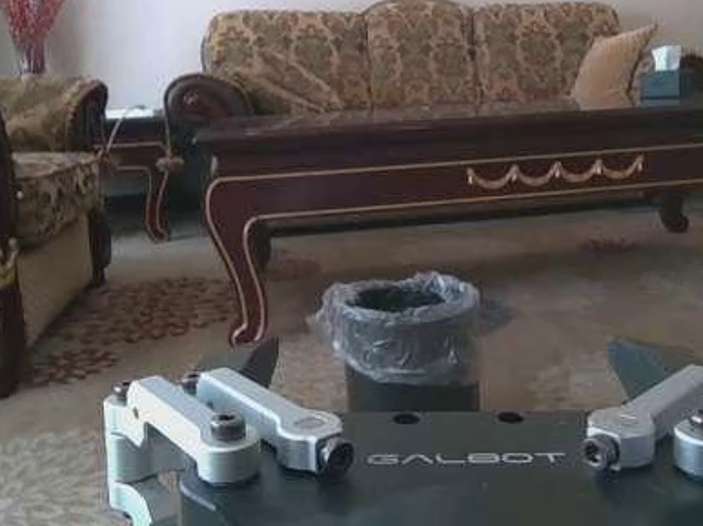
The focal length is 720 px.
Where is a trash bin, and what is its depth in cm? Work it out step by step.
Pixel: (405, 335)
Endpoints: (330, 342), (476, 342)
Size in pixels = 476 - 330 = 146 px
Physical size ≈ 22.7 cm
Depth = focal length · physical size / size in pixels = 720 · 22.7 / 146 = 111.9 cm
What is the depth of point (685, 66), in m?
3.032
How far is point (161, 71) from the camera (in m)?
3.570
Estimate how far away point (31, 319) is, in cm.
165.6
